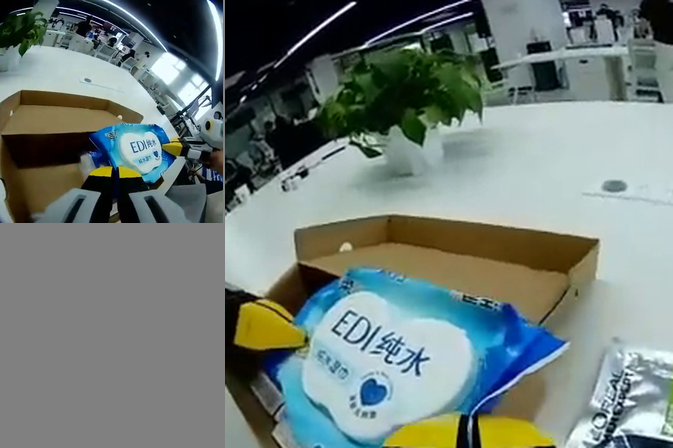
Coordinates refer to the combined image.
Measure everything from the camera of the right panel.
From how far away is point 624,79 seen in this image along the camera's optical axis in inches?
107.30

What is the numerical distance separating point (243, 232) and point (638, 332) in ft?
3.637

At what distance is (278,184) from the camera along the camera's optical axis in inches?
53.35

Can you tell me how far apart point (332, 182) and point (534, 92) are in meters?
4.185

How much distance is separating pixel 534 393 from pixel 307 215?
0.728 meters

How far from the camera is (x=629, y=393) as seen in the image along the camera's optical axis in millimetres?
191

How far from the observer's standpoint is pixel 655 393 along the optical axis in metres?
0.181

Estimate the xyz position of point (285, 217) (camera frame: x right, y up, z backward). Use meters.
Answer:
(-0.472, 0.034, -0.856)

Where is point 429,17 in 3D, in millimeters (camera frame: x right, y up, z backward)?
(-416, 3973, -5269)

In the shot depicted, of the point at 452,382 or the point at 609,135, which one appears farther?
the point at 609,135

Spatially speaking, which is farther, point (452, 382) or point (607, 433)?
point (607, 433)

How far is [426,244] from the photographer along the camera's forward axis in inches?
16.58

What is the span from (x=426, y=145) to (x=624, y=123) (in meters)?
0.472

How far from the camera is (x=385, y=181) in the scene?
77.0cm

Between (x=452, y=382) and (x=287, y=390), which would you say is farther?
(x=287, y=390)

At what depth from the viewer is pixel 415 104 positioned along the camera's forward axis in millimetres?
623

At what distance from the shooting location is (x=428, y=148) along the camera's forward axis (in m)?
0.726
